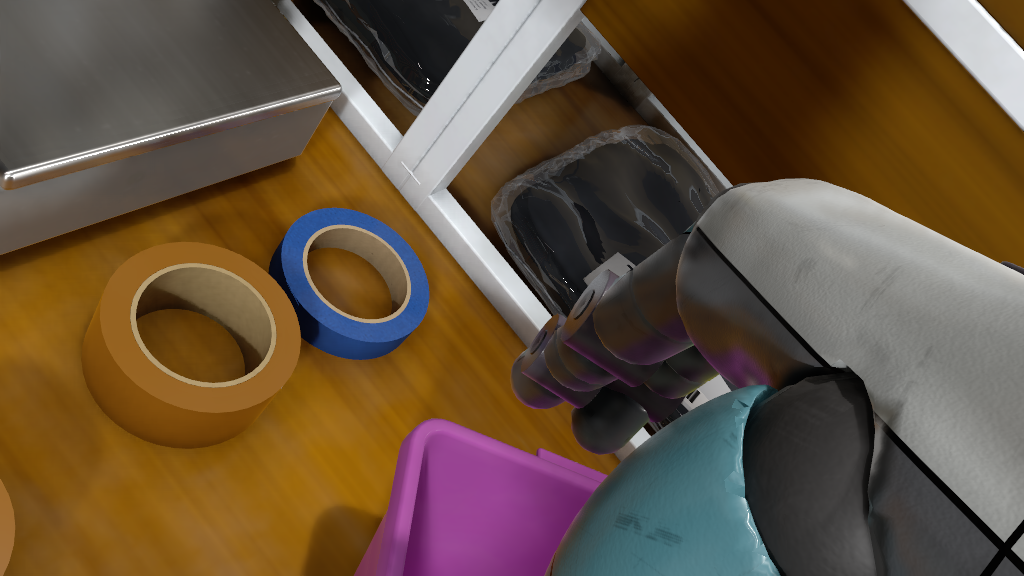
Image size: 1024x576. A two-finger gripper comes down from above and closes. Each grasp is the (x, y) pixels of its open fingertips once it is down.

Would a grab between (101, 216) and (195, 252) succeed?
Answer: No

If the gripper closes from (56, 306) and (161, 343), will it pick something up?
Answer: Yes

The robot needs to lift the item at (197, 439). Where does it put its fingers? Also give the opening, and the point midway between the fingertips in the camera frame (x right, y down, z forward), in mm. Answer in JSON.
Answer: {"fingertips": [[63, 314], [155, 337]], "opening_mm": 49, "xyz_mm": [-228, 22, 486]}

